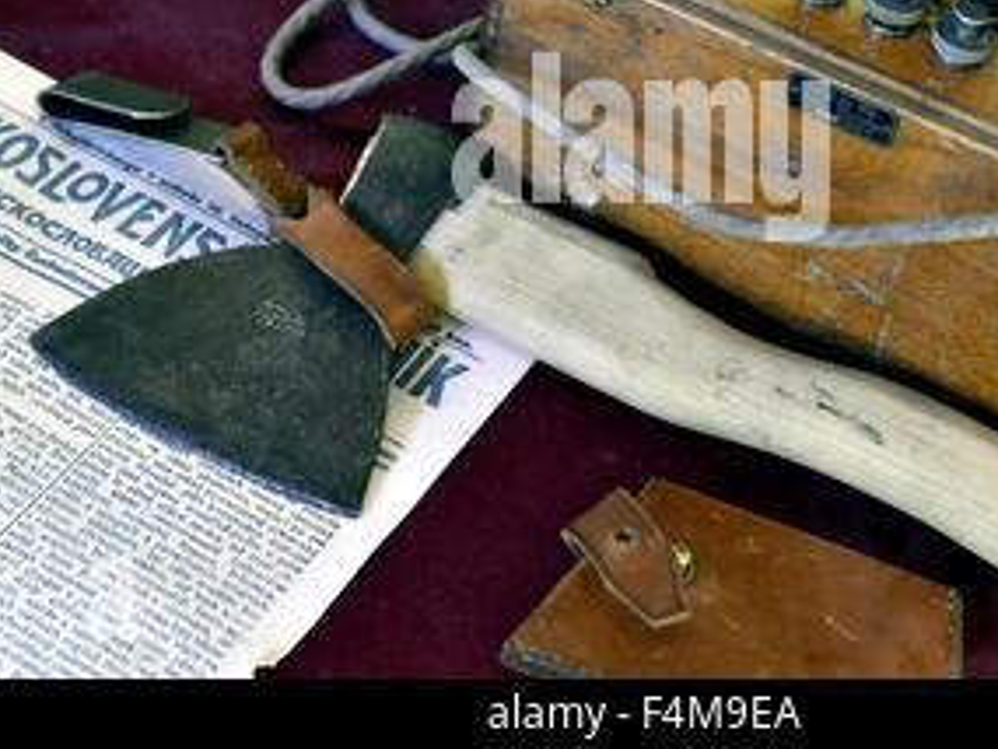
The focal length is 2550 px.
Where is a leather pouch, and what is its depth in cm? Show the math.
Location: (730, 603)
Opposite edges: (555, 589), (961, 621)
Size in pixels = √((961 - 555)² + (621 - 589)²) = 407 px
True size ≈ 13.4 cm
Distance from the camera = focal length × true size / size in pixels = 2550 × 13.4 / 407 = 84.0 cm
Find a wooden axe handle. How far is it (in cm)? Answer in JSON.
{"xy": [800, 411], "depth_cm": 87.1}
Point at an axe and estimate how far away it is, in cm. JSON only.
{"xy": [590, 348], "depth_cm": 88.7}
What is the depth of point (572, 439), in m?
0.899
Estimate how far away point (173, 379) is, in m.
0.872
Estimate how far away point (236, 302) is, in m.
0.892
